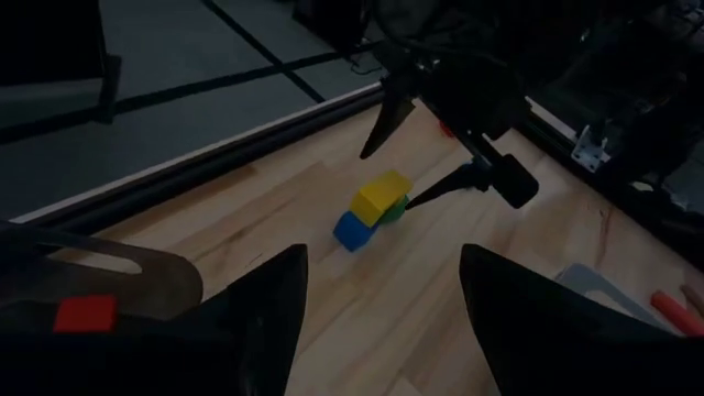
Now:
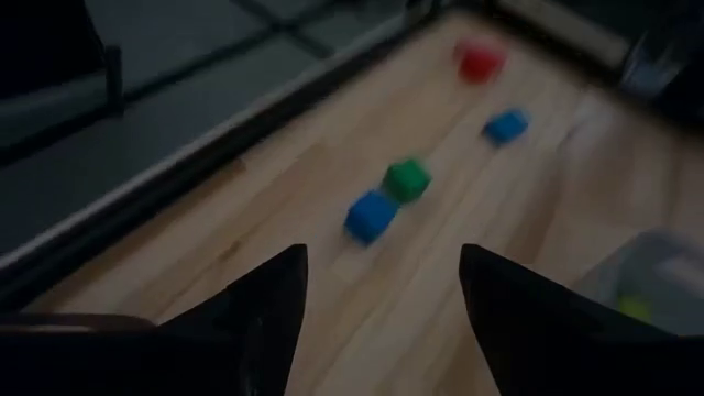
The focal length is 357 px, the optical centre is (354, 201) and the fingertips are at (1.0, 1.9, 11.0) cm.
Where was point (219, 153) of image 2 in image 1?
[224, 160]
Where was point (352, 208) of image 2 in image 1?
[341, 219]
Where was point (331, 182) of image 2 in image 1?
[325, 196]
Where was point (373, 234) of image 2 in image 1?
[357, 242]
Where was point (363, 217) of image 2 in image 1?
[350, 228]
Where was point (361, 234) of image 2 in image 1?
[347, 242]
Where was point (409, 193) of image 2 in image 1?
[389, 215]
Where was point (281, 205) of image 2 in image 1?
[282, 207]
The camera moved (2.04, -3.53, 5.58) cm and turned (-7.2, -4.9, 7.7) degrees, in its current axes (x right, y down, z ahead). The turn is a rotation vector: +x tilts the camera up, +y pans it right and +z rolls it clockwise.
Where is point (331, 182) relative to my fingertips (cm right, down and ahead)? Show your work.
Match in image 1: (325, 196)
Lens distortion: small
With the camera's turn undone = (325, 196) rotated by (7.2, 4.9, -7.7) degrees = (352, 153)
Disparity in y = 153 - 182 = -29 px
Pixels from centre = 153 - 201 = -48 px
Depth = (focal length · move down - pixels from centre · move ahead) / disparity = (357 · (-3.53) - (-48) · 5.58) / (-29) = (-1260.21 - (-267.84)) / (-29) = -992.37 / (-29) = 34.2 cm
Right of the camera = (x - centre x) · depth / focal length = (331 - 354) · 34.2 / 357 = -2.2 cm
Down from the camera = (y - centre y) · depth / focal length = (182 - 201) · 34.2 / 357 = -1.8 cm
Offset = (right, down, depth) - fingertips = (-2.2, -1.8, 34.2) - (1.0, 1.9, 11.0) = (-3.2, -3.7, 23.2) cm
Would closing now pinch that exact spot? no
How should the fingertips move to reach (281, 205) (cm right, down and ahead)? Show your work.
Match in image 1: (282, 207)
Lens distortion: small
With the camera's turn undone = (282, 207) rotated by (7.2, 4.9, -7.7) degrees = (311, 170)
Disparity in y = 170 - 205 = -35 px
Pixels from centre = 170 - 201 = -31 px
Depth = (focal length · move down - pixels from centre · move ahead) / disparity = (357 · (-3.53) - (-31) · 5.58) / (-35) = (-1260.21 - (-172.98)) / (-35) = -1087.23 / (-35) = 31.1 cm
Right of the camera = (x - centre x) · depth / focal length = (281 - 354) · 31.1 / 357 = -6.4 cm
Down from the camera = (y - centre y) · depth / focal length = (205 - 201) · 31.1 / 357 = 0.3 cm
Offset = (right, down, depth) - fingertips = (-6.4, 0.3, 31.1) - (1.0, 1.9, 11.0) = (-7.4, -1.6, 20.1) cm
Would closing now pinch that exact spot? no
